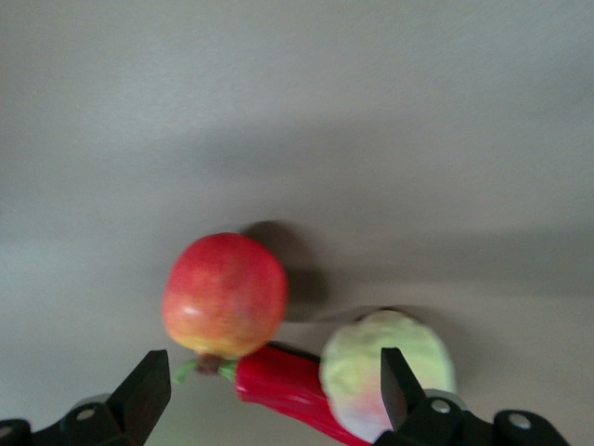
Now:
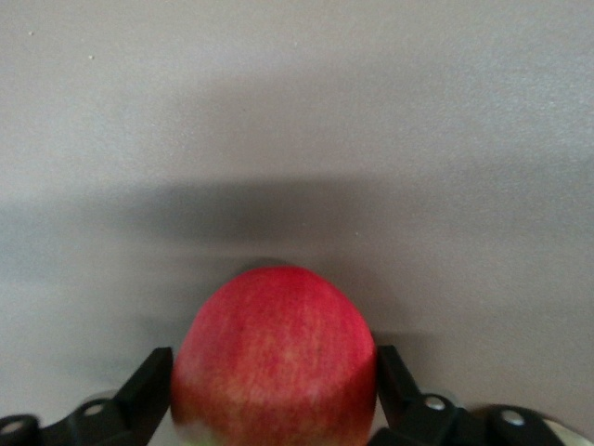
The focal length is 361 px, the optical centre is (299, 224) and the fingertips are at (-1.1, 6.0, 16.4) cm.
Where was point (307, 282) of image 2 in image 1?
[228, 240]
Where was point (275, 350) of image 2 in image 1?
[209, 278]
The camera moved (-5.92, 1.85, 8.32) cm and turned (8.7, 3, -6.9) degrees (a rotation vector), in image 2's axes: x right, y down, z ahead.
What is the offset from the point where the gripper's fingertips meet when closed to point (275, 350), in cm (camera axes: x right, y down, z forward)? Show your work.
In image 1: (209, 278)
Lens distortion: small
Without the rotation = (209, 278) rotated by (-8.7, -3, 6.9) degrees = (176, 324)
Shift in x = 176 − 275 = -99 px
Pixels from centre = 176 − 299 = -123 px
Depth = (focal length × move right − pixels from centre × move ahead) ÷ shift = (361 × (-5.92) − (-123) × 8.32) ÷ (-99) = (-2137.12 − (-1023.36)) ÷ (-99) = -1113.76 ÷ (-99) = 11.3 cm
Right of the camera = (x − centre x) × depth ÷ focal length = (275 − 299) × 11.3 ÷ 361 = -0.8 cm
Down from the camera = (y − centre y) × depth ÷ focal length = (350 − 224) × 11.3 ÷ 361 = 3.9 cm
From the fingertips = (right, down, depth) − fingertips = (-0.8, 3.9, 11.3) − (-1.1, 6.0, 16.4) = (0.3, -2.1, -5.1) cm
Between the fingers? no
